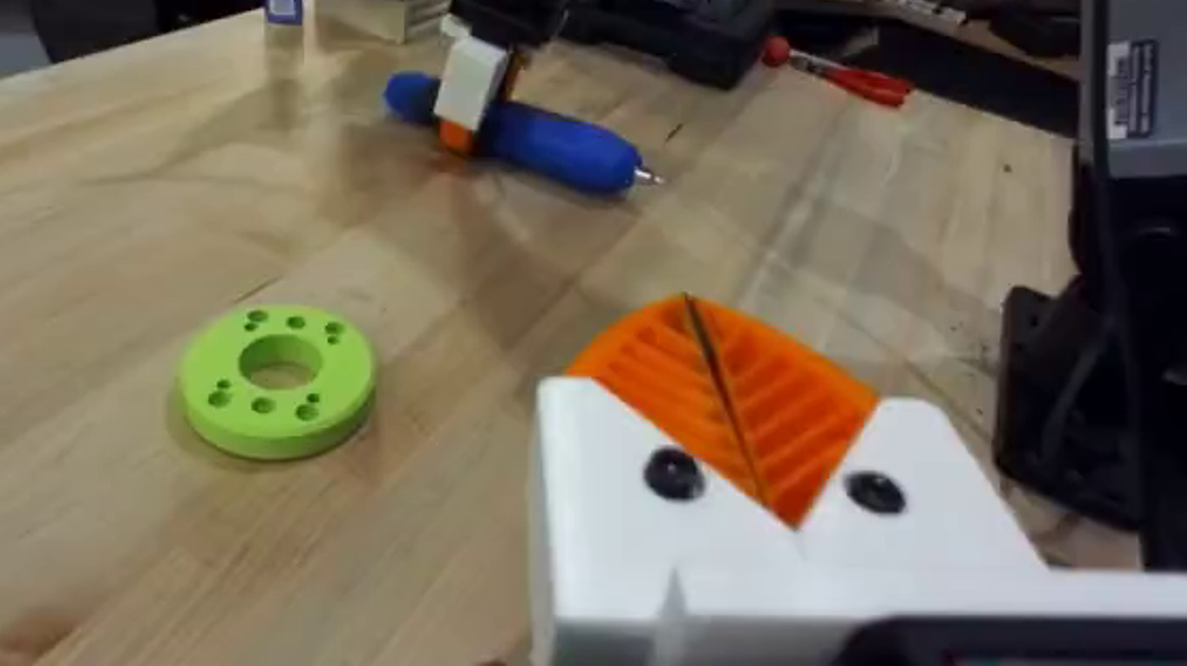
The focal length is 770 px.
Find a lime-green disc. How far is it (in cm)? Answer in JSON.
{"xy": [290, 420], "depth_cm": 33.7}
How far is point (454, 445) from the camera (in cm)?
36.5
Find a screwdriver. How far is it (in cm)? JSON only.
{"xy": [556, 145], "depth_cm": 55.5}
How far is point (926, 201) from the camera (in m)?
0.648
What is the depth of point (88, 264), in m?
0.429
